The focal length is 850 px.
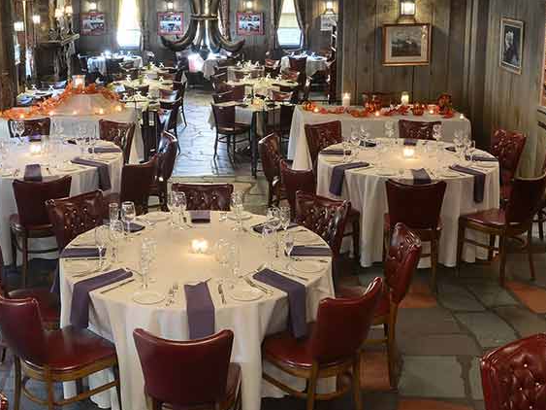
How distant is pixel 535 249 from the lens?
856cm

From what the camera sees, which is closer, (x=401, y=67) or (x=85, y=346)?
(x=85, y=346)

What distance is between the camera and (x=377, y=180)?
7644 millimetres

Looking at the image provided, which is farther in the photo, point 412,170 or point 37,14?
point 37,14

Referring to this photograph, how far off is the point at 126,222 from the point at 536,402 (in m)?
3.04

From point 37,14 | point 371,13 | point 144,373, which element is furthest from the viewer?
point 37,14

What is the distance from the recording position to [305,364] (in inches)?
193

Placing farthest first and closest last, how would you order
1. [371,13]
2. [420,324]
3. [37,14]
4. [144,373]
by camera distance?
[37,14], [371,13], [420,324], [144,373]

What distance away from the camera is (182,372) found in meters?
4.25

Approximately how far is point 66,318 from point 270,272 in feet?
4.22

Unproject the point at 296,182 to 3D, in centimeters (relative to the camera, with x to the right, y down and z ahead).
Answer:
(21, -21, 768)

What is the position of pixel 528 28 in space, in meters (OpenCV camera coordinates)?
(2.98, -2.06, 9.88)

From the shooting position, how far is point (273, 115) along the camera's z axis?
512 inches

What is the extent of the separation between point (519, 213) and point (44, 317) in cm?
416

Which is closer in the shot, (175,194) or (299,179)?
(175,194)

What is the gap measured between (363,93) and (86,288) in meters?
8.21

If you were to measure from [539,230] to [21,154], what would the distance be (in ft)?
17.4

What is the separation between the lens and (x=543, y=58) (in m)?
9.37

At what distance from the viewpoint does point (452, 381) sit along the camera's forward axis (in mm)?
5838

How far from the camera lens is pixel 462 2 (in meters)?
12.2

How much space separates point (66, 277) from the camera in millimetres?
5159

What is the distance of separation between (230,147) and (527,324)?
687 cm

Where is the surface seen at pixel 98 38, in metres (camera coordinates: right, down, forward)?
(-4.50, -4.28, 21.58)
